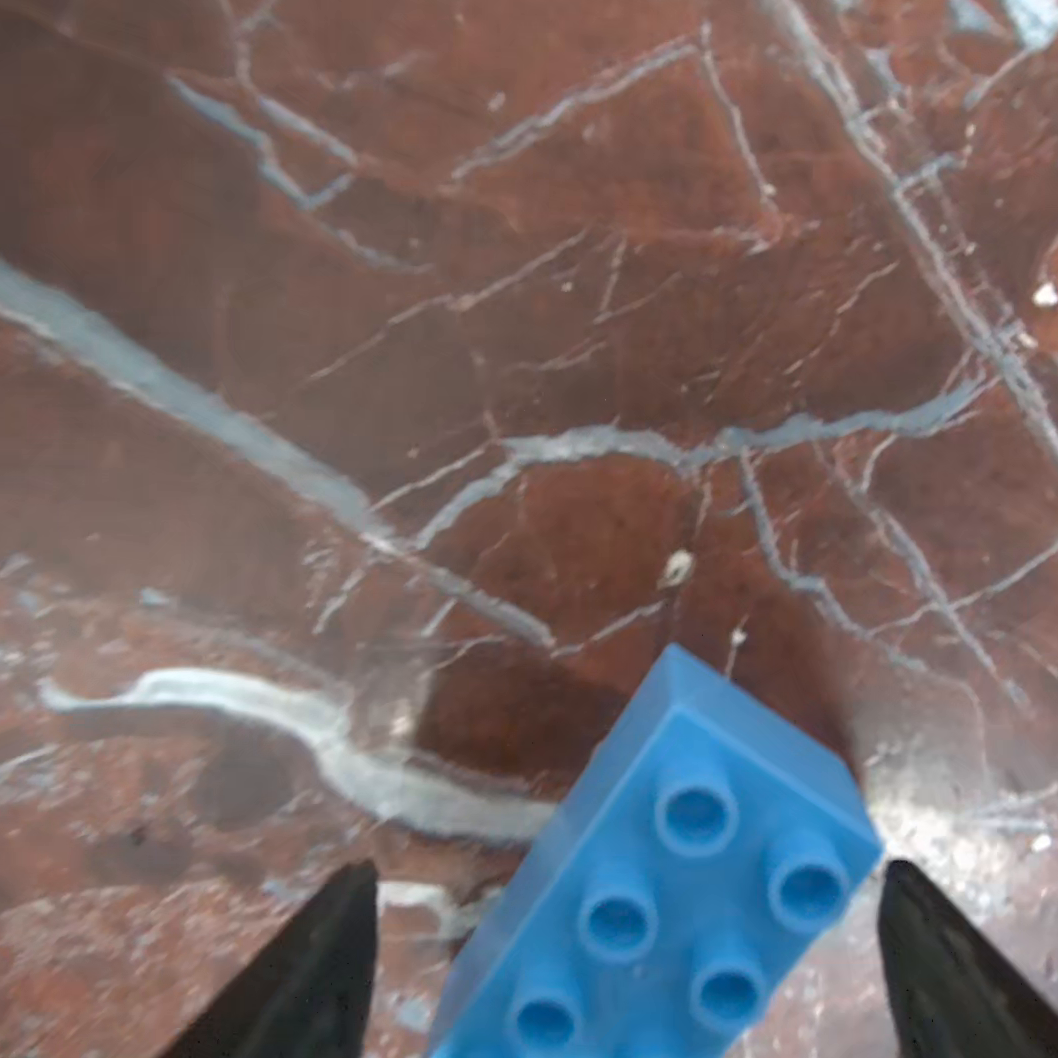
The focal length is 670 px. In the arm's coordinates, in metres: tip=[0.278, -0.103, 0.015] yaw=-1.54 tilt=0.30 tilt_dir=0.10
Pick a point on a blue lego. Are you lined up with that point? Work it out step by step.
Blue lego: pixel (656, 911)
Where the gripper would land: (619, 911)
Gap right in the picture ≈ 0.005 m
Gap up in the picture ≈ 0.010 m
Picture right, in the arm's axes = (cos(yaw), sin(yaw)) = (cos(-1.54), sin(-1.54)) = (0.031, -1.000)
Picture up, in the arm's axes = (-sin(yaw), cos(yaw)) = (1.000, 0.031)
Move = gap right × picture right + gap up × picture up = 0.005 × (0.031, -1.000) + 0.010 × (1.000, 0.031) = (0.010, -0.005) m
Goal = tip + move = (0.278, -0.103) + (0.010, -0.005) = (0.288, -0.108) m
Distance to move = √(0.010² + (-0.005)²) = 0.011 m
Lined up (within 0.02 m)? 0.011 < 0.02, so yes
